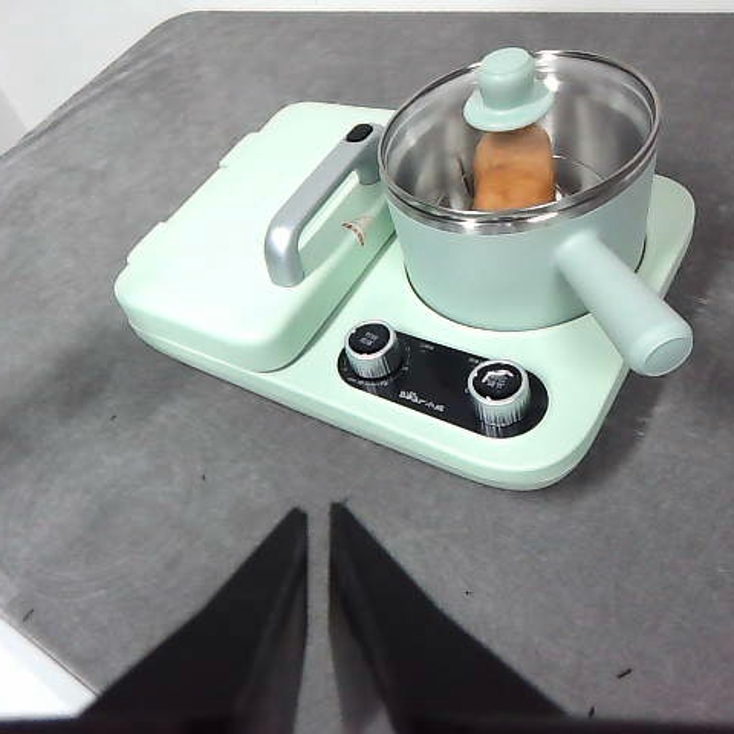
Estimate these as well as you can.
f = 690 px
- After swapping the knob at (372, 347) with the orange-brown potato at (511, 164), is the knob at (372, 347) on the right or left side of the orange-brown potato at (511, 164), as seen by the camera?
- right
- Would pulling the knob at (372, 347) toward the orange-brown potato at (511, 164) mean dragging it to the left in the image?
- no
